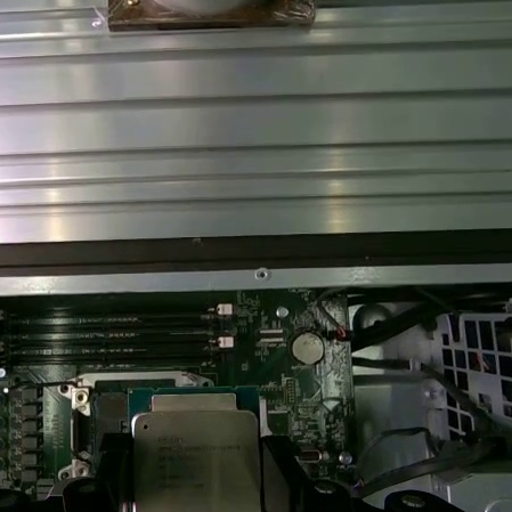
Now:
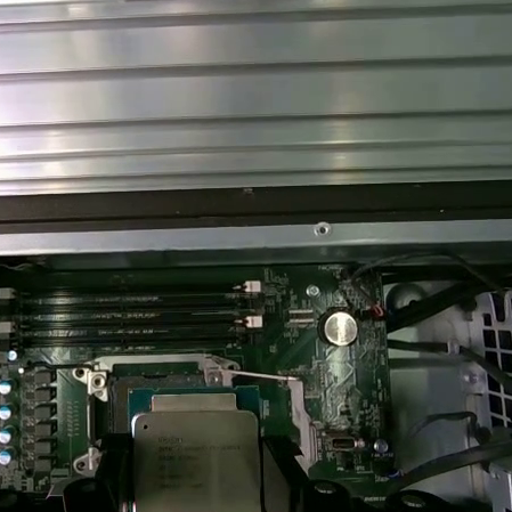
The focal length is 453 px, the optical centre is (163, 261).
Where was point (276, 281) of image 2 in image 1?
[248, 303]
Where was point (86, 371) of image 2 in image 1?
[70, 387]
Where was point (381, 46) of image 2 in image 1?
[349, 80]
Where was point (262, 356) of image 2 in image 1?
[235, 373]
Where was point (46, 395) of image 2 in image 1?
[33, 409]
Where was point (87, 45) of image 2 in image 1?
[73, 79]
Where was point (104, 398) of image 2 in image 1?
[87, 413]
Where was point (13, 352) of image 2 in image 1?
[2, 370]
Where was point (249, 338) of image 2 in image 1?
[221, 357]
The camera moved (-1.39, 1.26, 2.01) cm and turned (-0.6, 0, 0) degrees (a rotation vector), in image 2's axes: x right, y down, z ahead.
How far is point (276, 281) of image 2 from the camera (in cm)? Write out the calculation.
Match in image 1: (248, 303)
Lens distortion: small
With the camera's turn undone = (248, 303) rotated by (0.6, 0, 0) degrees = (248, 298)
Parallax in x = 248 - 276 = -28 px
Pixels from centre = 248 - 163 = 85 px
Depth = (focal length * move right - pixels from centre * move ahead) / parallax = (453 * (-1.39) - 85 * 2.01) / (-28) = (-629.67 - 170.85) / (-28) = -800.52 / (-28) = 28.6 cm
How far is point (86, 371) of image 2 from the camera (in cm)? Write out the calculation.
Match in image 1: (70, 387)
Lens distortion: small
With the camera's turn undone = (70, 387) rotated by (0.6, 0, 0) degrees = (70, 382)
Parallax in x = 70 - 86 = -16 px
Pixels from centre = 70 - 163 = -93 px
Depth = (focal length * move right - pixels from centre * move ahead) / parallax = (453 * (-1.39) - (-93) * 2.01) / (-16) = (-629.67 - (-186.93)) / (-16) = -442.74 / (-16) = 27.7 cm
